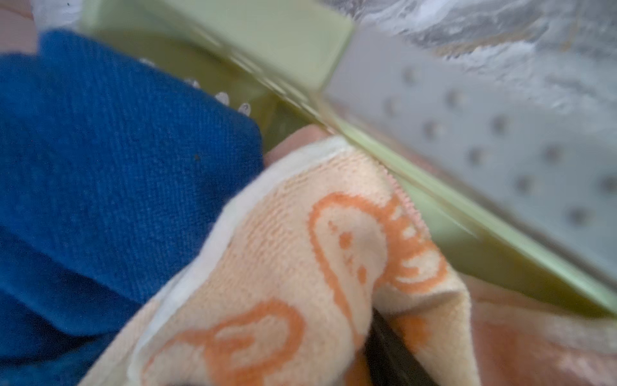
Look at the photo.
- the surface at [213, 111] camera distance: 0.067 m
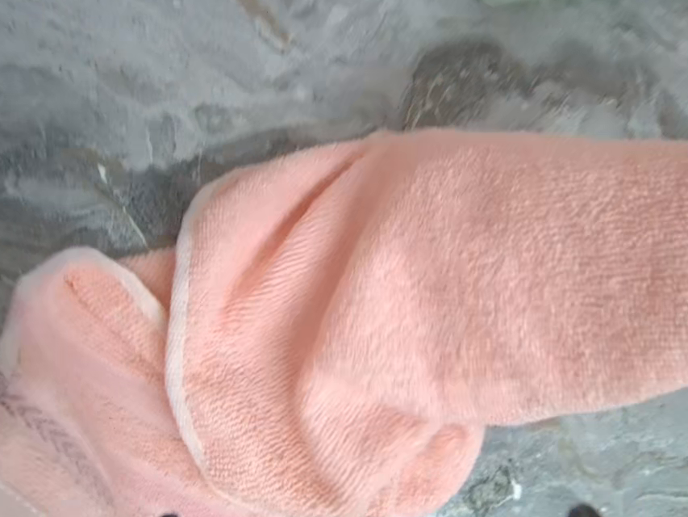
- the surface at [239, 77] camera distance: 0.277 m
